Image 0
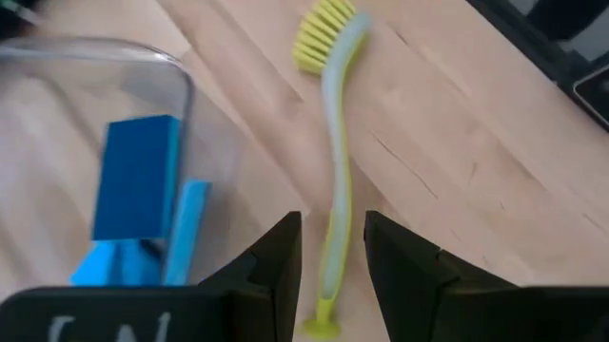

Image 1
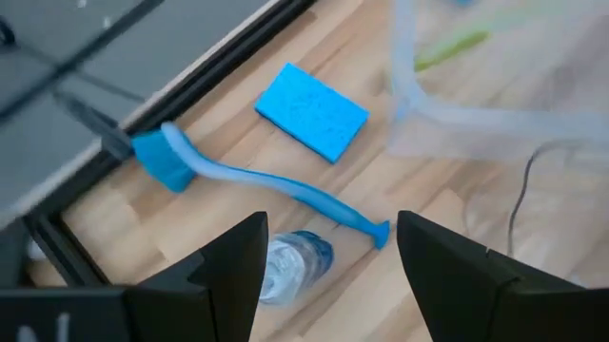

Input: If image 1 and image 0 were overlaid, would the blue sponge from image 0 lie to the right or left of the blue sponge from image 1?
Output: left
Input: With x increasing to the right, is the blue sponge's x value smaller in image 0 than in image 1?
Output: yes
